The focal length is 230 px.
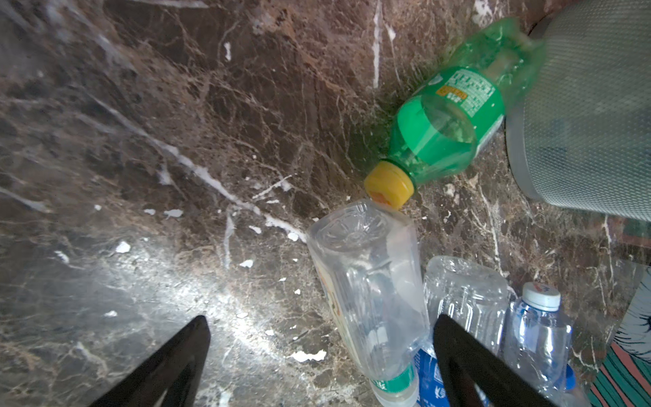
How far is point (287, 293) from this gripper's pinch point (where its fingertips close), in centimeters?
8.4

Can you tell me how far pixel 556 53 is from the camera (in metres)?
0.214

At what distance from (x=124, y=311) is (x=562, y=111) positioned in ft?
1.203

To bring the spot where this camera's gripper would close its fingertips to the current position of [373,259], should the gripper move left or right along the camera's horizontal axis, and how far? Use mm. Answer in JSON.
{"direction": "right", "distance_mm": 30}

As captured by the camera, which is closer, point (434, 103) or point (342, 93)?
point (434, 103)

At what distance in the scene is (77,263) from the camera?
0.122m

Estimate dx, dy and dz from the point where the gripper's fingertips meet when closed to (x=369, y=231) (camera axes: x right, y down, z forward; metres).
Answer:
(0.030, -0.032, 0.037)

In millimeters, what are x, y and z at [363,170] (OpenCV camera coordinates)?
(36, -20, 186)

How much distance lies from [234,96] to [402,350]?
187mm

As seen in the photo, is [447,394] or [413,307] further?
[413,307]

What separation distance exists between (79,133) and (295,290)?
0.153 meters

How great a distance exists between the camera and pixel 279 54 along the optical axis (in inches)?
5.88

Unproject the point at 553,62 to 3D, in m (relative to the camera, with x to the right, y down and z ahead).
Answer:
(0.220, -0.117, 0.213)

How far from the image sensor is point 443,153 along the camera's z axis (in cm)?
14.8

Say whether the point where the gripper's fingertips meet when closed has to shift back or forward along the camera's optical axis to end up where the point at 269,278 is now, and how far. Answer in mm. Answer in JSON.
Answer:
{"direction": "forward", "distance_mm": 71}

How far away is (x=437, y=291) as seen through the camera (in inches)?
7.94

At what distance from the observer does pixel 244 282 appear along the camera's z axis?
0.520 feet

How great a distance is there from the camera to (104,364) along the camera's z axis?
0.434 ft

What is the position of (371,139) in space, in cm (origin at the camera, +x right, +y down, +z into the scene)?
(4.2, -4.3, 18.5)

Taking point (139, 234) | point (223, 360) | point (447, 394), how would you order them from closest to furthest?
point (447, 394) → point (139, 234) → point (223, 360)

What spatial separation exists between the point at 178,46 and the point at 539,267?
468 mm

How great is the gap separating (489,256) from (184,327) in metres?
0.313

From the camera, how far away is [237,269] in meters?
0.156

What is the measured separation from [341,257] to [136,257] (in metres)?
0.117

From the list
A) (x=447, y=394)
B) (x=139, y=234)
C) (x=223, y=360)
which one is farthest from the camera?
(x=223, y=360)

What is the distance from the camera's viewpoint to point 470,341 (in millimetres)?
76

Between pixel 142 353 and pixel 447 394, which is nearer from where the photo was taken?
pixel 447 394
